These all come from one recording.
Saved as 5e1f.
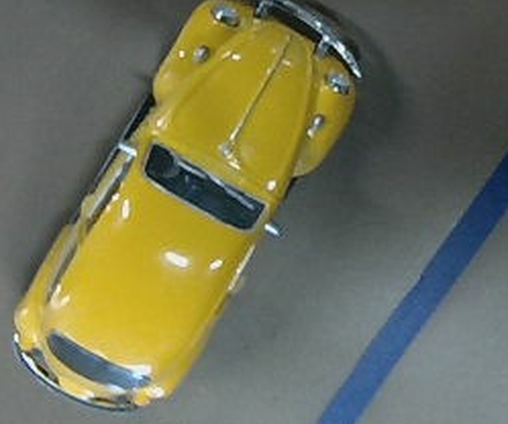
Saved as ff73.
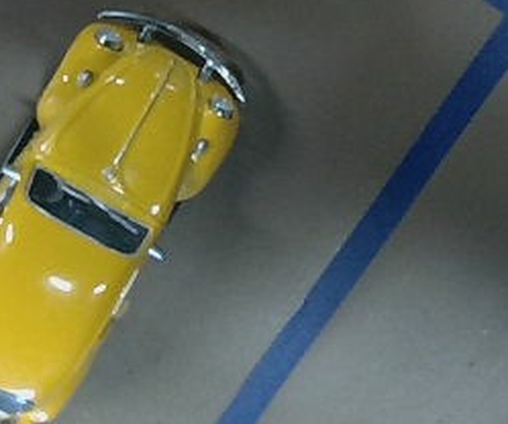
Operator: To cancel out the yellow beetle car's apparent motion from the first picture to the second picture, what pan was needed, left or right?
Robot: left
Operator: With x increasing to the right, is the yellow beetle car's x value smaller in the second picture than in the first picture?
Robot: yes
